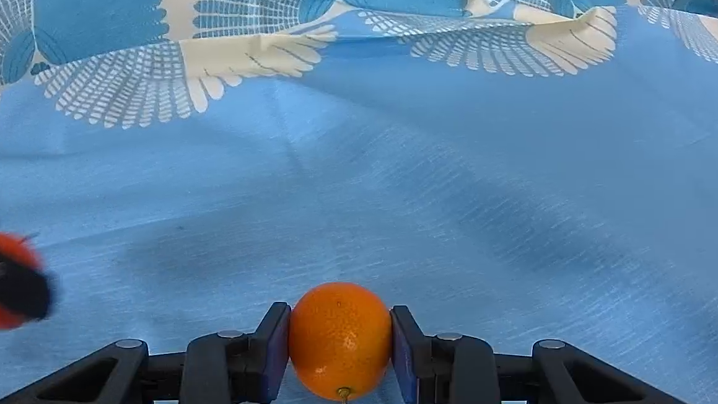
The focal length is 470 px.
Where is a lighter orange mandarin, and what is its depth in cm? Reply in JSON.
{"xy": [341, 337], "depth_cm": 11.8}
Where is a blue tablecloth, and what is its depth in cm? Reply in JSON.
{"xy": [409, 194], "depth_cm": 21.9}
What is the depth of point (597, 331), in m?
0.15
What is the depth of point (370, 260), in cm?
19.3
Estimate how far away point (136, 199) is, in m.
0.23
